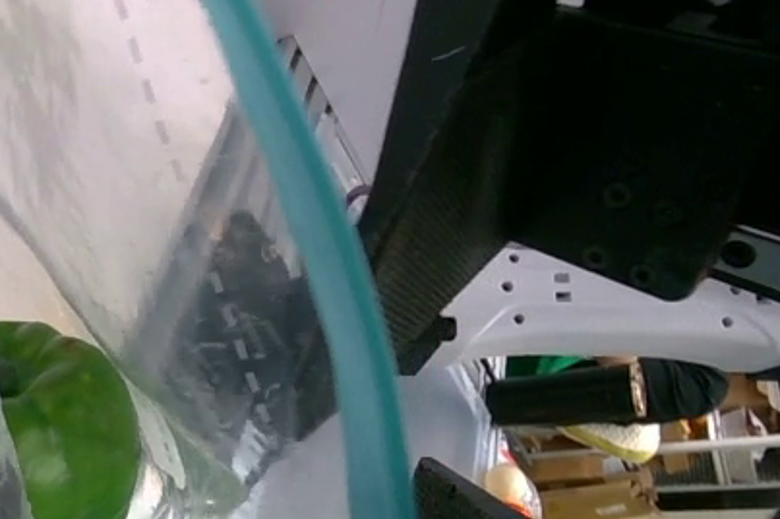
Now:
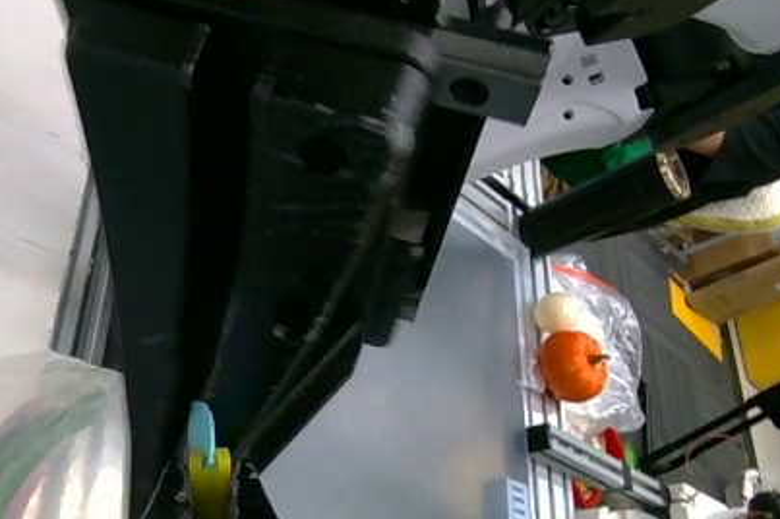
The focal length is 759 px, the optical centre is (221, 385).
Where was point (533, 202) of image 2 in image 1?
[498, 377]
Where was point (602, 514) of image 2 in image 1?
out of view
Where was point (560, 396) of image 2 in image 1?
out of view
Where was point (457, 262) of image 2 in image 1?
[441, 407]
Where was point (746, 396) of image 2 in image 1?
out of view
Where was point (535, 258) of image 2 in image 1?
[492, 426]
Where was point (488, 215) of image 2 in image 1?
[469, 375]
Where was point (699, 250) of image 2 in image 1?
[544, 458]
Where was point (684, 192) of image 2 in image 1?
[643, 409]
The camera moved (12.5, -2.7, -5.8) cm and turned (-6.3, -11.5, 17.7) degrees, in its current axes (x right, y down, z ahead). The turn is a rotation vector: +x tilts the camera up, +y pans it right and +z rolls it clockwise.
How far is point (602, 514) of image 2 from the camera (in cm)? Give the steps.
In image 1: out of view, so can't triangulate
Depth ~ 83.8 cm
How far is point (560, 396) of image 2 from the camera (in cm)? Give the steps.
In image 1: out of view, so can't triangulate
Depth ~ 85.1 cm
